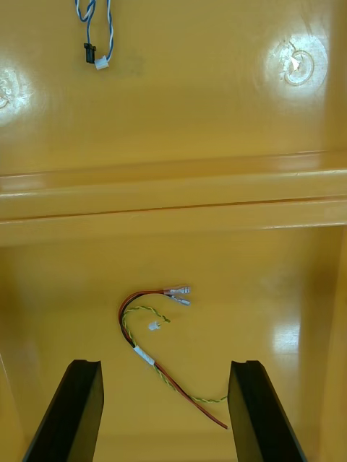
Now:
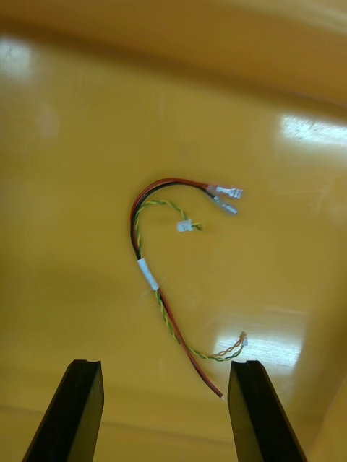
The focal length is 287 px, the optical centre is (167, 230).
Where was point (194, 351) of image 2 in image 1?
[196, 398]
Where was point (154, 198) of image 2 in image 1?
[131, 307]
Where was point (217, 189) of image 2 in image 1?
[171, 291]
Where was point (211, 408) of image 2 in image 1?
[224, 436]
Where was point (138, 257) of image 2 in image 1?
[133, 346]
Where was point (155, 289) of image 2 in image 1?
[151, 363]
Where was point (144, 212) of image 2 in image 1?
[128, 316]
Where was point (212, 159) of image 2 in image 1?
[161, 273]
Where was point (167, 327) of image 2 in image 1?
[170, 386]
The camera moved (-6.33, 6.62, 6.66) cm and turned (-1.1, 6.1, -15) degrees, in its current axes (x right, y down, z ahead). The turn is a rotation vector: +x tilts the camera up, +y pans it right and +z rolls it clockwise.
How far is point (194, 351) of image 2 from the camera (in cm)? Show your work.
In image 1: (196, 398)
Lens distortion: small
With the camera's turn undone = (196, 398) rotated by (1.1, -6.1, 15) degrees = (122, 389)
Parallax in x = 122 − 194 = -72 px
Pixels from centre = 122 − 167 = -45 px
Depth = (focal length × move right − pixels from centre × move ahead) ÷ parallax = (287 × (-6.33) − (-45) × 6.66) ÷ (-72) = (-1816.71 − (-299.7)) ÷ (-72) = -1517.01 ÷ (-72) = 21.1 cm
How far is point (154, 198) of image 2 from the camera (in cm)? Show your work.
In image 1: (131, 307)
Lens distortion: small
With the camera's turn undone = (131, 307) rotated by (1.1, -6.1, 15) degrees = (81, 287)
Parallax in y = 287 − 198 = 89 px
Pixels from centre = 287 − 230 = 57 px
Depth = (focal length × move down − pixels from centre × move ahead) ÷ parallax = (287 × 6.62 − 57 × 6.66) ÷ 89 = (1899.94 − 379.62) ÷ 89 = 1520.32 ÷ 89 = 17.1 cm
